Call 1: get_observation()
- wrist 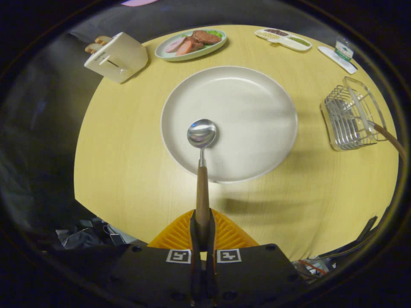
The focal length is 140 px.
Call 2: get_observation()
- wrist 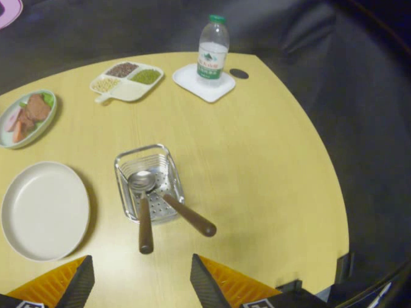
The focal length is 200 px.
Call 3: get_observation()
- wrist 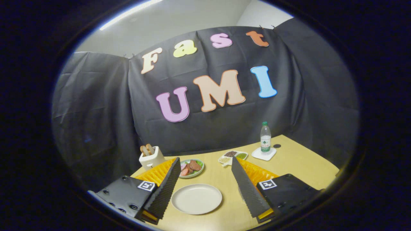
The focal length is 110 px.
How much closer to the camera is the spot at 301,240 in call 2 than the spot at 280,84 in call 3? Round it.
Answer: 34 cm
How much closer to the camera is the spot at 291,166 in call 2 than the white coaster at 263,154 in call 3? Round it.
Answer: 13 cm
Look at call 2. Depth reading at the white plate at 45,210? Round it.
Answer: 26 cm
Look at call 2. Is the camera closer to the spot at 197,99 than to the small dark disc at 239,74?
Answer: Yes
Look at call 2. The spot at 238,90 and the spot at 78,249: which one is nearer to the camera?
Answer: The spot at 78,249
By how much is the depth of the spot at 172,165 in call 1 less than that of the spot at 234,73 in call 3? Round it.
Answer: 51 cm
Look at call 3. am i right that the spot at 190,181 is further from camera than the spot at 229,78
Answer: No
